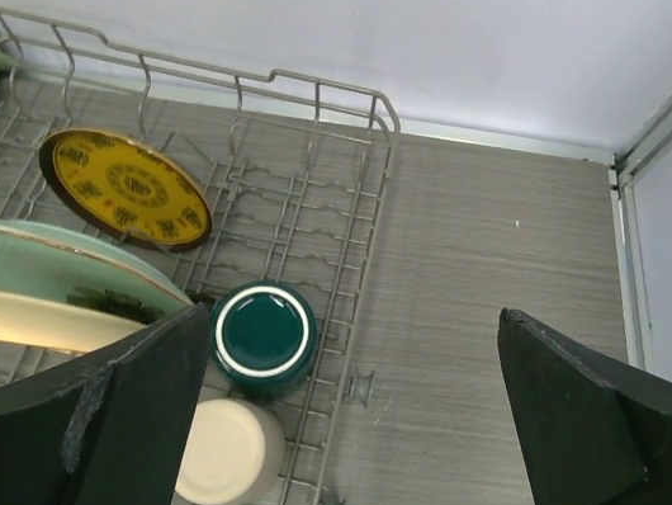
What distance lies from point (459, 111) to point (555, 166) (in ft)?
0.427

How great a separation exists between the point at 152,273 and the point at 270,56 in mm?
323

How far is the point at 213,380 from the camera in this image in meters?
0.451

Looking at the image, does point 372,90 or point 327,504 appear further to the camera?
point 372,90

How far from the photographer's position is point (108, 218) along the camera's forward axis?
1.612ft

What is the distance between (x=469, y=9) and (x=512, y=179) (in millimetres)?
189

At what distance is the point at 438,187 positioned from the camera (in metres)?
0.547

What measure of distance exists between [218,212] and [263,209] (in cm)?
4.5

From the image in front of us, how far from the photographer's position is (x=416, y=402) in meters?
0.448

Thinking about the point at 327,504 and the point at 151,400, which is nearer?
the point at 151,400

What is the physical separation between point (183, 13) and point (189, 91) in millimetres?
92

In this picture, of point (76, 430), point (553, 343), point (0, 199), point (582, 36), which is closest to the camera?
point (76, 430)

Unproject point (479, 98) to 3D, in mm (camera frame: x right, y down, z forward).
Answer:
(165, -176, 561)

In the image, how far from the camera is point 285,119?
22.74 inches

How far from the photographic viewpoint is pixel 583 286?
0.503m

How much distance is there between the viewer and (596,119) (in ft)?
1.842

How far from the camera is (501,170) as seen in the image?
22.03 inches

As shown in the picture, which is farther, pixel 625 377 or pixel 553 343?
pixel 553 343

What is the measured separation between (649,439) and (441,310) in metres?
0.423

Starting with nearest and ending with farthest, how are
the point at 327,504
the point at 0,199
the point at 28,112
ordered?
the point at 327,504 < the point at 0,199 < the point at 28,112

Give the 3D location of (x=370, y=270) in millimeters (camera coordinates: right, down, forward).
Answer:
(36, 19, 501)

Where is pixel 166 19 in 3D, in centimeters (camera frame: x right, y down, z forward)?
(-17.7, -24.4, 53.0)

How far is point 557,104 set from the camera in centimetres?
55.1
